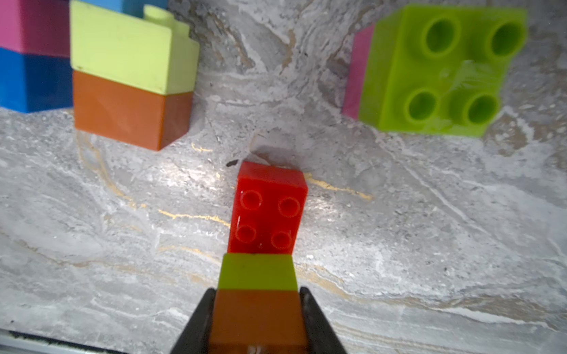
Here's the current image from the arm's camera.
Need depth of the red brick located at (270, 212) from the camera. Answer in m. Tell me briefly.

Somewhere near 0.097 m.

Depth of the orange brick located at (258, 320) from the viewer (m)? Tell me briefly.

The camera is 0.072 m from the orange brick located at (258, 320).

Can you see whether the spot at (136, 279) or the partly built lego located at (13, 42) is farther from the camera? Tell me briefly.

It would be the spot at (136, 279).

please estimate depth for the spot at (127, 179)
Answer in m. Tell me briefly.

That's 0.110 m.

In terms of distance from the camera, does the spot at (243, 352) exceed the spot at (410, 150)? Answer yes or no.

no

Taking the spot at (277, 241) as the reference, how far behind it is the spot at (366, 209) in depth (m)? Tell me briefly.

Close to 0.023 m.

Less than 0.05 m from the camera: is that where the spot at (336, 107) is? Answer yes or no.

no

